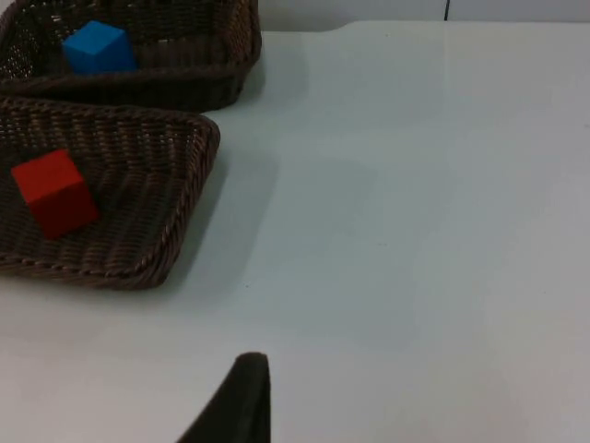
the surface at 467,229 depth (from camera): 20 in
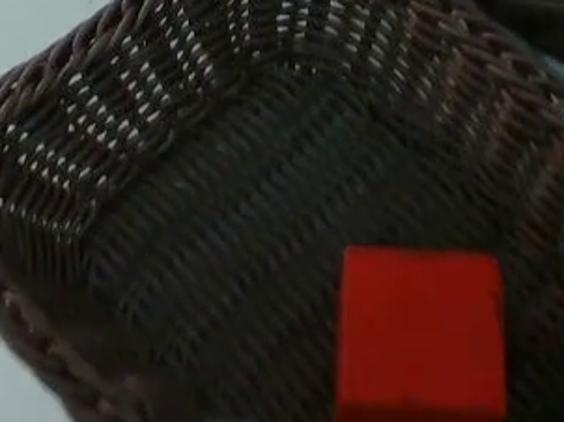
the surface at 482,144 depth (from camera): 16 in
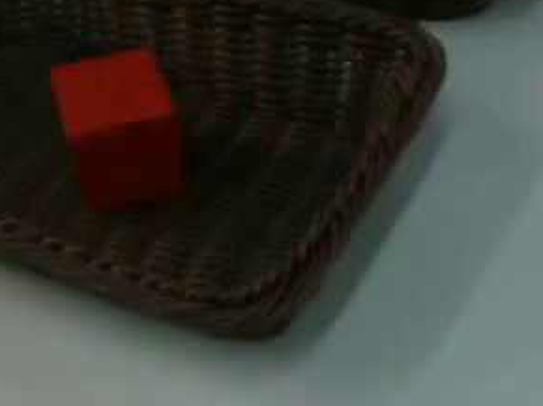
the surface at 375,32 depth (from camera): 21 in
